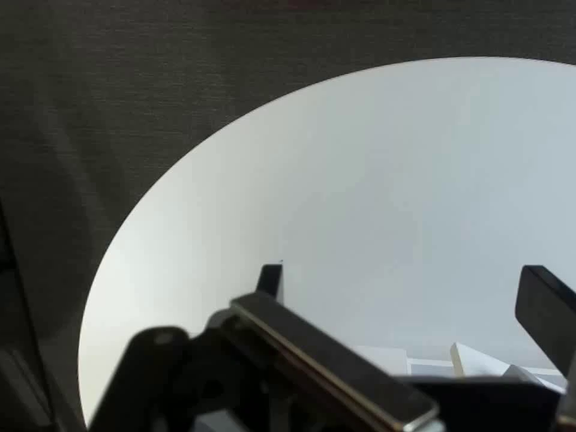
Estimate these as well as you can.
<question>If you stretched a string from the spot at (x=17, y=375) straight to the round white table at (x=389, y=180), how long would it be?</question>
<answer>About 187.8cm, straight-line.</answer>
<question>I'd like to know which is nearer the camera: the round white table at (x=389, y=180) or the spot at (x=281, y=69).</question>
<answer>the round white table at (x=389, y=180)</answer>
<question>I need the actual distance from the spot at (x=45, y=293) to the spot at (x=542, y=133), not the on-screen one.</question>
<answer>Looks like 166.1cm.</answer>
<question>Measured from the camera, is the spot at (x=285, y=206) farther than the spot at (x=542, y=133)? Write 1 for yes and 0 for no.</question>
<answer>1</answer>
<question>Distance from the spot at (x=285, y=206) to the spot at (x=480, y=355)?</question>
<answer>Around 22.6cm, point to point.</answer>
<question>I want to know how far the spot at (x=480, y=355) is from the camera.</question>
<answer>The camera is 31.0cm from the spot at (x=480, y=355).</answer>
